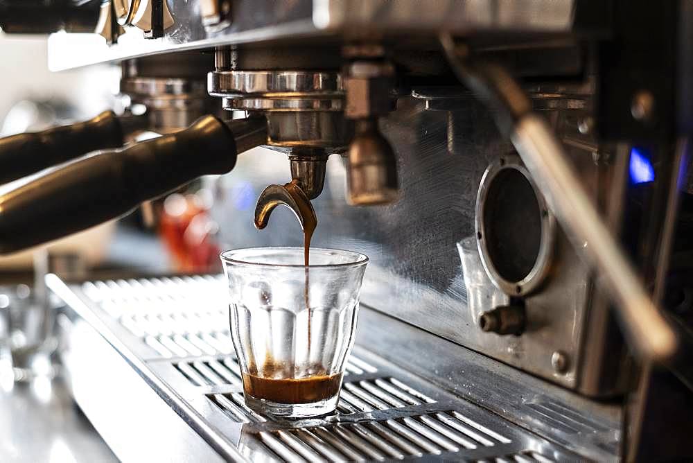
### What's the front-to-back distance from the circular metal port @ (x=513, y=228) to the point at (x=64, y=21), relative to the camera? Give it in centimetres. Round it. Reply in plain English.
Roughly 17 centimetres.

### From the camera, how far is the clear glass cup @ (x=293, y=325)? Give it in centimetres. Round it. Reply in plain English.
75 centimetres, roughly.

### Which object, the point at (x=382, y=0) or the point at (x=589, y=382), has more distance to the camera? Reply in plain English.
Looks like the point at (x=589, y=382).

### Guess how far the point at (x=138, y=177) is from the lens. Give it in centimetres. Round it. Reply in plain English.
Estimated at 66 centimetres.

